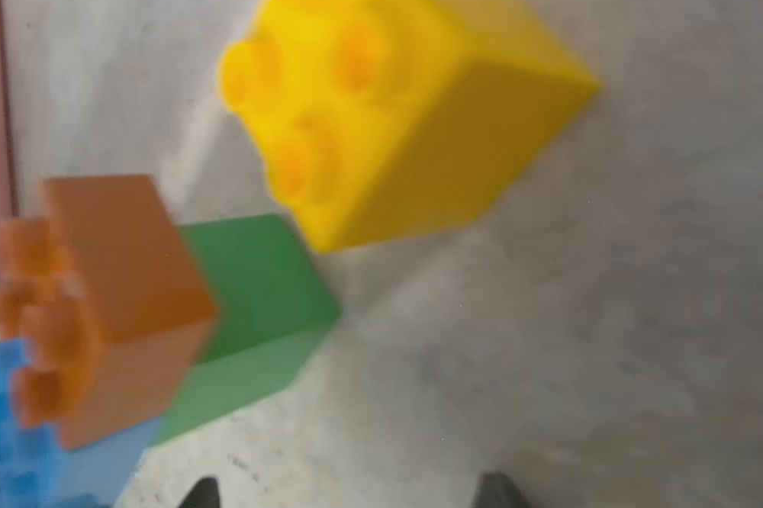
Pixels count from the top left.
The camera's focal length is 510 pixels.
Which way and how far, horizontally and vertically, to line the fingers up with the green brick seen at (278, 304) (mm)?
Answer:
18 millimeters to the left, 19 millimeters up
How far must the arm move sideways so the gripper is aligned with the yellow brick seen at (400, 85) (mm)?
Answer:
4 millimeters to the right
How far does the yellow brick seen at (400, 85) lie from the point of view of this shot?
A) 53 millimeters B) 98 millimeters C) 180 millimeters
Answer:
A)
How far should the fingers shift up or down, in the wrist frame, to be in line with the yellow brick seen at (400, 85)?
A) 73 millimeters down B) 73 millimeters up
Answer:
B)
